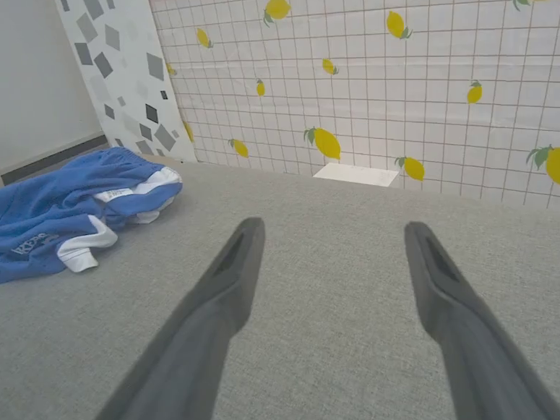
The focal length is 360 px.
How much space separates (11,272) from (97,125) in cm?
184.8

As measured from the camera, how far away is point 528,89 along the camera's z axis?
0.656 meters

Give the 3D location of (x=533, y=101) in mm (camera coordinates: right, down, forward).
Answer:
(519, -221, 661)

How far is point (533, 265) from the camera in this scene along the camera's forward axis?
260mm

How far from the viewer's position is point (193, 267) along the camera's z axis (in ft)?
1.093

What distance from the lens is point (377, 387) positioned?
0.202m

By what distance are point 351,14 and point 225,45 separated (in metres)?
0.406

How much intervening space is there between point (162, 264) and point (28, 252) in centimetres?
13.1

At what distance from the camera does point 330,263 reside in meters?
0.302

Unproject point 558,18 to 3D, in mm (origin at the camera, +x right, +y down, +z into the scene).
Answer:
(509, -351, 575)

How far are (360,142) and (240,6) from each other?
1.578 feet

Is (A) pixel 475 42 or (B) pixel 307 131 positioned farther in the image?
(B) pixel 307 131

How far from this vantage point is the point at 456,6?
26.08 inches

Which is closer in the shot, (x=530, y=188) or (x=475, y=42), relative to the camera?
(x=475, y=42)

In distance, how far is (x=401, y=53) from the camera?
77.1 cm

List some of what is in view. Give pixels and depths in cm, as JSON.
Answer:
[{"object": "garment", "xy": [69, 215], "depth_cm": 37.5}]

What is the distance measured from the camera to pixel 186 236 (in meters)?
0.384

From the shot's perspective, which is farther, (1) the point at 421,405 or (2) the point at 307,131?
(2) the point at 307,131
